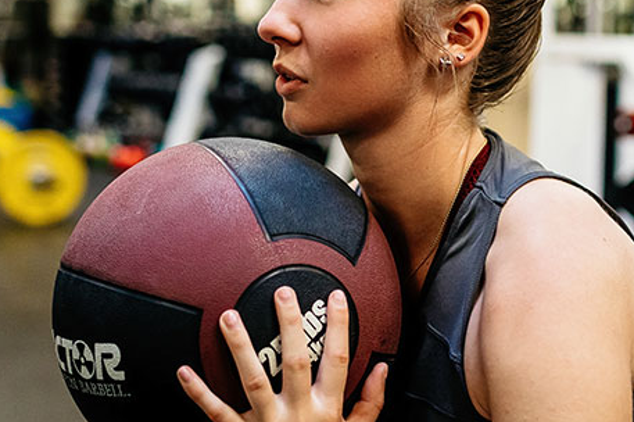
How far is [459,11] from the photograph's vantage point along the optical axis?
32.8 inches

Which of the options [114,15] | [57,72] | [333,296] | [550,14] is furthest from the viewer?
[114,15]

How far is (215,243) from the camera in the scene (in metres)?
0.82

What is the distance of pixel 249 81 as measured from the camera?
20.1 ft

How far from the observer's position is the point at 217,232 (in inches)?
32.5

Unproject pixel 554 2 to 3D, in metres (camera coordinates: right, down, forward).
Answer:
(1.13, -0.99, 4.73)

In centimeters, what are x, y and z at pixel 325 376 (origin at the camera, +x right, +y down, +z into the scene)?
(1, 12, 77)

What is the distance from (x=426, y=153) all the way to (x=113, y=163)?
6.08m

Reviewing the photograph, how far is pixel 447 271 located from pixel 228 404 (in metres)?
0.21

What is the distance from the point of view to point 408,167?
35.4 inches

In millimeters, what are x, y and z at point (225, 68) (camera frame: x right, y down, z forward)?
(-555, -866, 6198)

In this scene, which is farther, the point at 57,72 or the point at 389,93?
the point at 57,72

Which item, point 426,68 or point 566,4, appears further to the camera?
point 566,4

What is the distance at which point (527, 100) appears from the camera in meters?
4.65

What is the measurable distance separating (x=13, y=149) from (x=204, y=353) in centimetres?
439

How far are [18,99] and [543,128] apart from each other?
3792mm

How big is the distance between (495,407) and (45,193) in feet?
14.1

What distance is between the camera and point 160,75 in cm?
701

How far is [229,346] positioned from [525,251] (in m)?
0.23

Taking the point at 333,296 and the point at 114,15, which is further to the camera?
the point at 114,15

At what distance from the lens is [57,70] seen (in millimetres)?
7953

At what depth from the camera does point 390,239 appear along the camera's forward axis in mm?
968

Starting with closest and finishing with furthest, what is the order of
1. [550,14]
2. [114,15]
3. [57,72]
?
[550,14] → [57,72] → [114,15]
